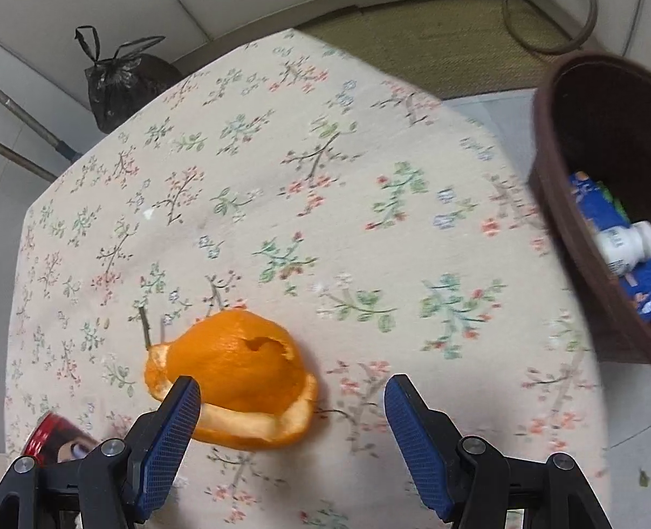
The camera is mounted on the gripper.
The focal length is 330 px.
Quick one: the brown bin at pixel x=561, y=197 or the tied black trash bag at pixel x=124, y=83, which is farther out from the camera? the tied black trash bag
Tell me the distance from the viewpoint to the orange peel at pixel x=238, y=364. 0.146 meters
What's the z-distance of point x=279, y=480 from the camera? 0.168 meters
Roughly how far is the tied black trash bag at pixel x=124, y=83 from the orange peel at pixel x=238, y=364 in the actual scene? 0.661 meters
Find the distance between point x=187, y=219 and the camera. 0.245 meters
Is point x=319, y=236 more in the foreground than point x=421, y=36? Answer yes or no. yes
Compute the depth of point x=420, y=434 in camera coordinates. 0.082 meters
